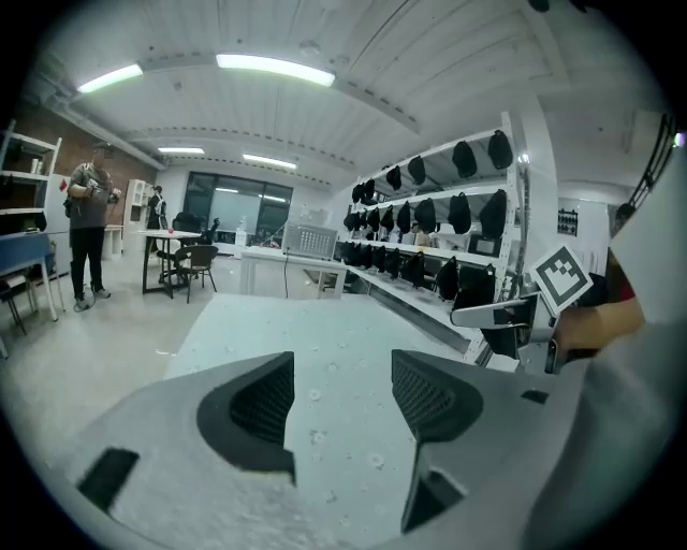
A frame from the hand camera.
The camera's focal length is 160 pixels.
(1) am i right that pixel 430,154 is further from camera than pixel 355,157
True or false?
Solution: False.
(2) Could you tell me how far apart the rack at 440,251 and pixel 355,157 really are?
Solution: 327.5 centimetres.
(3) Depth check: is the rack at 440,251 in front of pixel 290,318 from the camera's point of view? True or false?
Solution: False.
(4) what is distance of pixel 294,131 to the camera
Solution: 239.5 centimetres.
